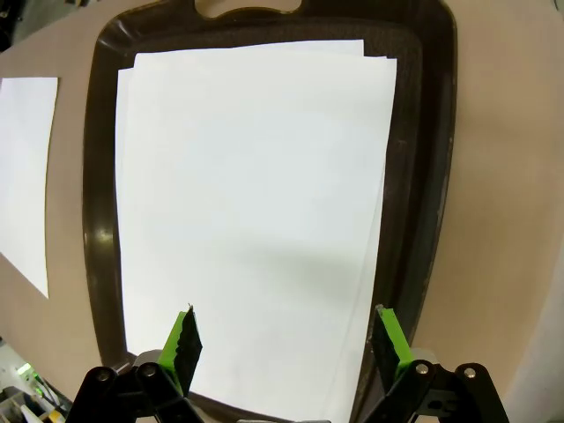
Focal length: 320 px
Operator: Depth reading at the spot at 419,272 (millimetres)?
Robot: 190
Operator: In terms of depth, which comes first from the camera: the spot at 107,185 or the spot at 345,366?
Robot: spot at 345,366
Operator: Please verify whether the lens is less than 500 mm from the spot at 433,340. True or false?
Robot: true
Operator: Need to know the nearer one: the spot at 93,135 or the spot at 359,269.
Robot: spot at 359,269
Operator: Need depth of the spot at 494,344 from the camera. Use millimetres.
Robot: 186
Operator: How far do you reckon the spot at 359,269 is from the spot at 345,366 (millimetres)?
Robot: 81
